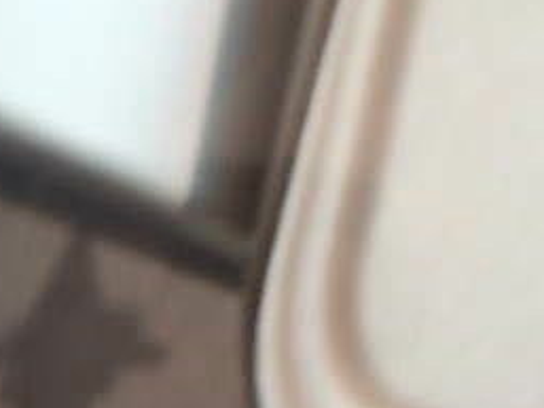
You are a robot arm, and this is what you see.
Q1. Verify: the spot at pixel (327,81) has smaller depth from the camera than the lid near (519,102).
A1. Yes

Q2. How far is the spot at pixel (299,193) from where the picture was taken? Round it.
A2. Its depth is about 0.13 m.

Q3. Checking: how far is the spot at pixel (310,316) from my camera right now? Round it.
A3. Roughly 0.14 m.

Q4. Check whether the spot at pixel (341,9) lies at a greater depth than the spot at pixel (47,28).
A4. Yes

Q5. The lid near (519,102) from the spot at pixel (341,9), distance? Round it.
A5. Close to 0.05 m.

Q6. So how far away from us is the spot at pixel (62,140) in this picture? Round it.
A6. 0.11 m.

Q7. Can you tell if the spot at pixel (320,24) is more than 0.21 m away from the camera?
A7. No

